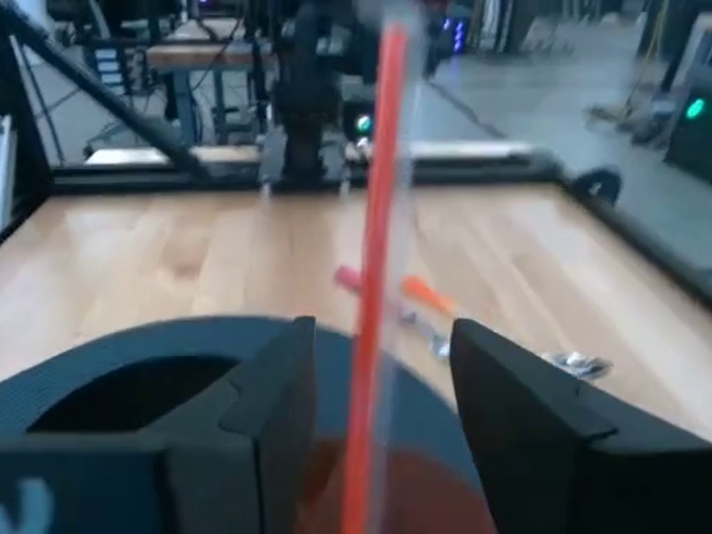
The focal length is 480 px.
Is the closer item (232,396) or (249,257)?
(232,396)

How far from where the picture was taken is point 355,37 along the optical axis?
0.468 meters

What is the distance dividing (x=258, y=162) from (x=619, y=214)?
1.575ft

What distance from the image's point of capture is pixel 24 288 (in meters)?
0.447

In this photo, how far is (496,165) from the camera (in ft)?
2.416

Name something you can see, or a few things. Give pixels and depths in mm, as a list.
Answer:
- orange-handled utensil (426, 292): 466 mm

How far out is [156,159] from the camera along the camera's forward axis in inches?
27.16

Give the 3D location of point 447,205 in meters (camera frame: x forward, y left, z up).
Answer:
(0.642, -0.120, 0.081)

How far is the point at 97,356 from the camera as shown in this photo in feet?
1.172

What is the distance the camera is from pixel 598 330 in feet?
1.427

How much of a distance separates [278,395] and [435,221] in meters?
0.545

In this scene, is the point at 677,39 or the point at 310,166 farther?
the point at 677,39

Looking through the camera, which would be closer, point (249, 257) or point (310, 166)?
point (249, 257)

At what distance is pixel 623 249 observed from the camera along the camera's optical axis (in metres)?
0.564

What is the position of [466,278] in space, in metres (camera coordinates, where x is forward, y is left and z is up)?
(0.496, -0.112, -0.011)

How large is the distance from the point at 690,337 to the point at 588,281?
102mm

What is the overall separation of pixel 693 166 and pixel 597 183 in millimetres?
3408

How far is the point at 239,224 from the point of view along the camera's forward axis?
57.5 centimetres
